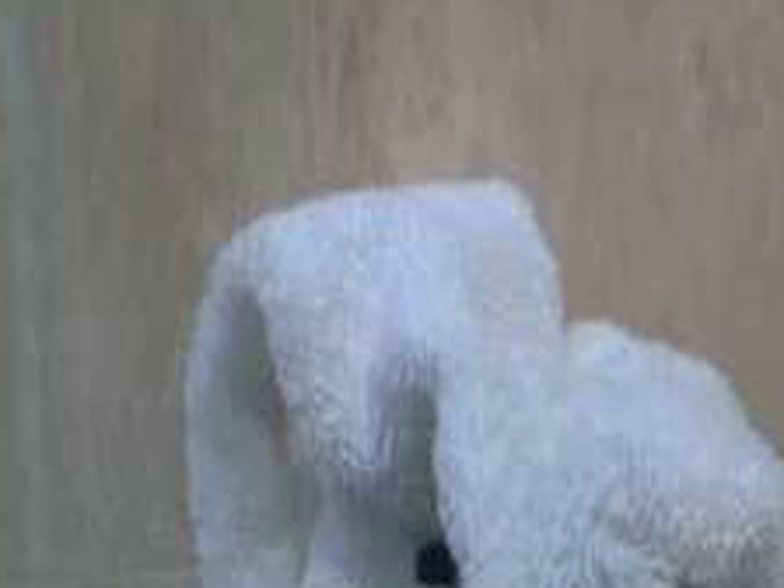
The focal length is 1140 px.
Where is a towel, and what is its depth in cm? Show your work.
Location: (390, 386)
Endpoints: (187, 442), (764, 442)
Size in the image = 764 − 187 = 577 px
Real size ≈ 10.2 cm
Distance = focal length × real size / size in the image = 1140 × 10.2 / 577 = 20.2 cm
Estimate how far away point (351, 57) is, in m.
0.239
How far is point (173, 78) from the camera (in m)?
0.236
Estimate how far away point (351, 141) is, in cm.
24.2
